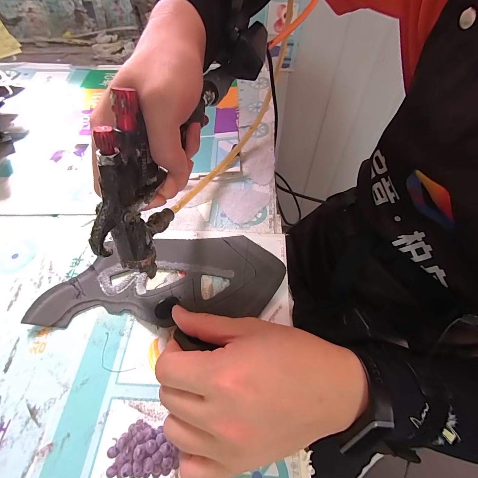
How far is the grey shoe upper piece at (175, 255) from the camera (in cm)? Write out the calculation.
Edges: (44, 292), (281, 284)
Physical span ~ 23.4 cm
Apparent span = sqrt((281 - 44)**2 + (292 - 284)**2) = 237 px
Focal length ~ 260 px
Depth = focal length * physical span / apparent span = 260 * 23.4 / 237 = 25.7 cm
